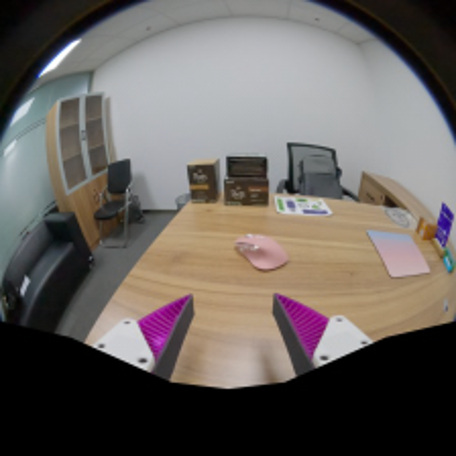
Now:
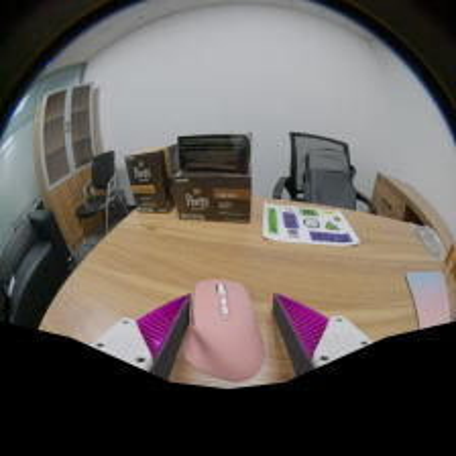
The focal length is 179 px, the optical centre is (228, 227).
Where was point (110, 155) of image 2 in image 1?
[126, 163]
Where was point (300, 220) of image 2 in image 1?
[296, 204]
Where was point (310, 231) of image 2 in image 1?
[302, 209]
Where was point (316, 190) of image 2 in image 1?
[309, 189]
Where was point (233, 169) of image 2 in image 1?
[258, 176]
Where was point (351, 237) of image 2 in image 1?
[327, 211]
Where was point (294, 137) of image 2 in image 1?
[290, 147]
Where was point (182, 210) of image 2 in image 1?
[228, 199]
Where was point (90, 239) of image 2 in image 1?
[107, 240]
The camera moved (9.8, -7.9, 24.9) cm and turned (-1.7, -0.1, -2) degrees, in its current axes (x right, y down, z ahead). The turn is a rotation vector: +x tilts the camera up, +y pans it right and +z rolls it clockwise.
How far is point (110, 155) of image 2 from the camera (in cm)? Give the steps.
Same point in image 1: (126, 163)
Lens distortion: too large to triangulate
Depth ≈ 142.3 cm
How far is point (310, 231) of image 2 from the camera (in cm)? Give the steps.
Same point in image 1: (302, 209)
Lens distortion: too large to triangulate
Depth ≈ 32.5 cm
